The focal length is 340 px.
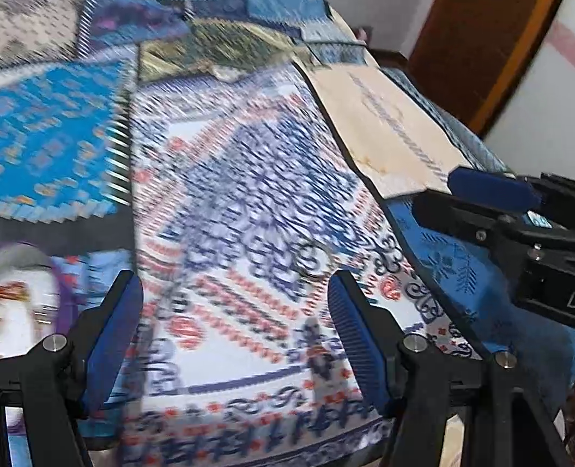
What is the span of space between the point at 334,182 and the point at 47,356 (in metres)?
0.192

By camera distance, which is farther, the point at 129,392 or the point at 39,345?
the point at 129,392

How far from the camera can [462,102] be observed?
5.367 ft

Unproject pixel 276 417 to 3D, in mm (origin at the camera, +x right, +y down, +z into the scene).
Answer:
(-2, 75, 122)

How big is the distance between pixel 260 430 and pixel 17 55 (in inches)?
21.42

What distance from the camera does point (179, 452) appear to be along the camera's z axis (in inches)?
4.13

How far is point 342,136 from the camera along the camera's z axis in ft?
0.845

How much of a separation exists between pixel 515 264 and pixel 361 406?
0.083m

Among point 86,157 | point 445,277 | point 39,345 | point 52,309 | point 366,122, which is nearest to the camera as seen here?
point 39,345

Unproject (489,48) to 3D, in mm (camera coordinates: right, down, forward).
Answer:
(1141, -926, 1363)

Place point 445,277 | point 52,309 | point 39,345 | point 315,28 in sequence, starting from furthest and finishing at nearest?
point 315,28
point 445,277
point 52,309
point 39,345

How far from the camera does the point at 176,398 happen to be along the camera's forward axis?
0.121m

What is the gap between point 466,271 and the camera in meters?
0.185

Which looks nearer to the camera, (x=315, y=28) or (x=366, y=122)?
(x=366, y=122)

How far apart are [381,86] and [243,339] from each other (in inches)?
14.24

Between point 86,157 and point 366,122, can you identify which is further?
point 366,122

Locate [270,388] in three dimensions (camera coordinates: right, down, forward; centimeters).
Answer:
(-0.5, 6.6, 13.1)

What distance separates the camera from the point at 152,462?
10.0 cm

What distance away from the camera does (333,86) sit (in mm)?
334

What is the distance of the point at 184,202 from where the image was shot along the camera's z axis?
21.6 centimetres

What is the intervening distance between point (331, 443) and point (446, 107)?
207.6 centimetres

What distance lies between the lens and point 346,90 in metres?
0.342

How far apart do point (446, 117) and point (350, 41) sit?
0.317 metres
